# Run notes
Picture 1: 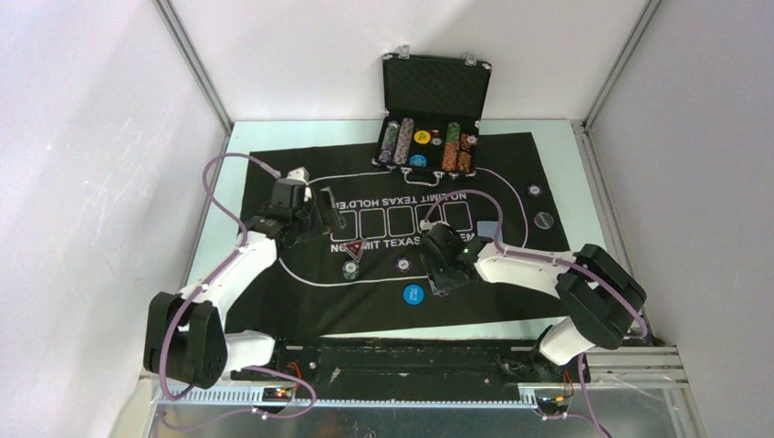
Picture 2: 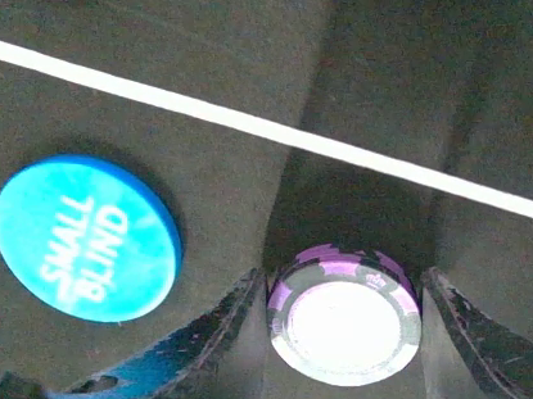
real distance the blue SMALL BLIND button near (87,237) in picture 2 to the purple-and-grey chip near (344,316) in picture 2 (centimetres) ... 7
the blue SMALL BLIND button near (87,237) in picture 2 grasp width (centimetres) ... 5
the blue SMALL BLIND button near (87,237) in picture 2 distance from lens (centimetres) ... 15
